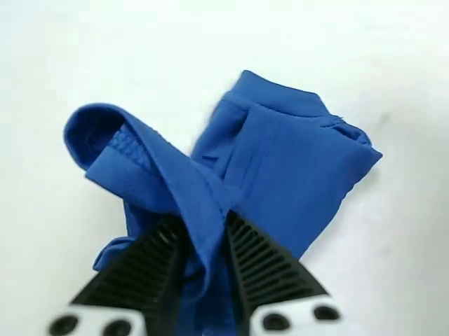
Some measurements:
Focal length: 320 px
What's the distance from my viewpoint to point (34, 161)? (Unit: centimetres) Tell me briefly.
About 28 cm.
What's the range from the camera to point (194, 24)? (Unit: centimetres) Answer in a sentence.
The depth is 24 cm.
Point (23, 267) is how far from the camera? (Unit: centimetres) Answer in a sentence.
It's 28 cm away.
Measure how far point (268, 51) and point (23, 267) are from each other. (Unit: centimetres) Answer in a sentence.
I'd say 28 cm.
